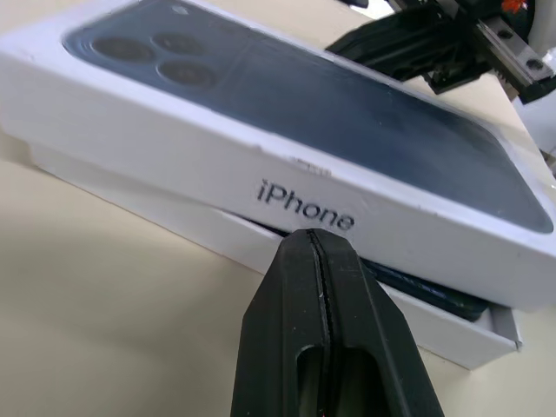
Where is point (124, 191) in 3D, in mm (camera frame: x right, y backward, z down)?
(-52, -114, -6)

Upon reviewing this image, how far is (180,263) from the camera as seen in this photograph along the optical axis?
11.4 cm

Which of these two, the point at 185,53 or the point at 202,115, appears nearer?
the point at 202,115

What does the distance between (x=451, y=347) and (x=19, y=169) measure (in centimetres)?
16.3

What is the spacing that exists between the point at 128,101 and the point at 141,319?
0.199 ft

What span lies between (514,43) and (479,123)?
3.5cm

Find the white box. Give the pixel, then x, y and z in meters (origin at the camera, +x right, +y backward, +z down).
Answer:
(261,247), at (-0.006, -0.109, 0.012)

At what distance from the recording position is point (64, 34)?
102 millimetres

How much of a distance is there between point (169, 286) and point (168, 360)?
0.023m

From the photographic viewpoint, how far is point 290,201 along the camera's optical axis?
0.097 m

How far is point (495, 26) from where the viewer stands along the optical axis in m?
0.151

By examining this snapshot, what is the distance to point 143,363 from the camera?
90 millimetres

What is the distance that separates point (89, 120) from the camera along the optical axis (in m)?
0.095

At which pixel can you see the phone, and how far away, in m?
[426,290], 0.108 m

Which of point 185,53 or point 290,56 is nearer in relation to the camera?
point 185,53

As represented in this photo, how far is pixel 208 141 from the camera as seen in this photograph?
0.091 m

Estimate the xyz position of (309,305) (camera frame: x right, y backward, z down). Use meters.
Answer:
(0.005, -0.062, 0.018)

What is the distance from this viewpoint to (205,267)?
0.115 m

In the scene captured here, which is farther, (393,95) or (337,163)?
(393,95)
